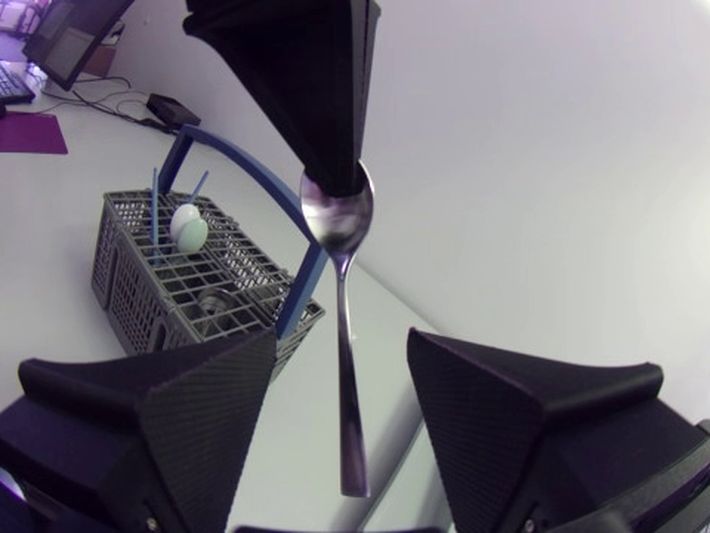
The real-world distance between the surface at (372, 135) and the surface at (429, 222) is approximately 257 millimetres.
Behind the surface at (468, 274), at a greater camera distance, sits the surface at (262, 160), by 205 millimetres.
The actual distance between the surface at (542, 197) and the surface at (472, 99) is close to 268 millimetres.
The surface at (472, 99) is at a depth of 663 millimetres.
Between the surface at (117, 61) and the surface at (429, 222), the one more in the foreground is the surface at (429, 222).
The distance from the camera to the surface at (542, 197) is 632 millimetres.
